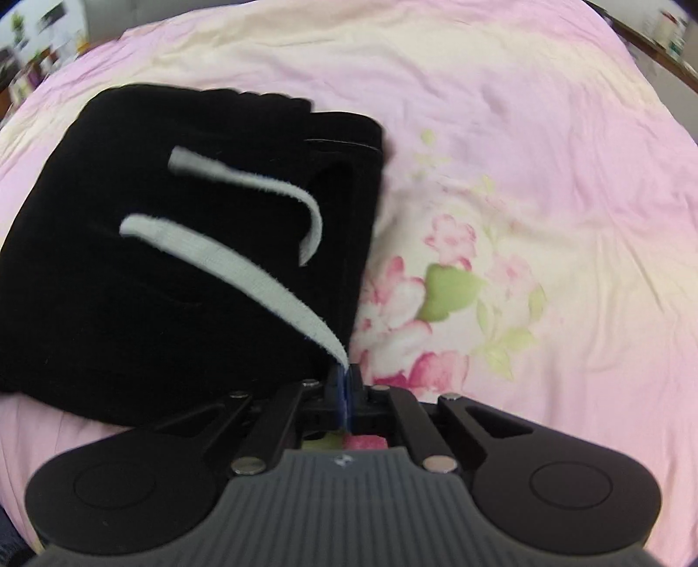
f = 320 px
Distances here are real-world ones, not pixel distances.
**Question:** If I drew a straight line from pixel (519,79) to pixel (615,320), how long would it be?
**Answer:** 31.4 centimeters.

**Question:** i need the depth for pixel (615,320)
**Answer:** 17.3 centimeters.

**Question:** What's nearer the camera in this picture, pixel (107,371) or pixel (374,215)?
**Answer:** Pixel (107,371).

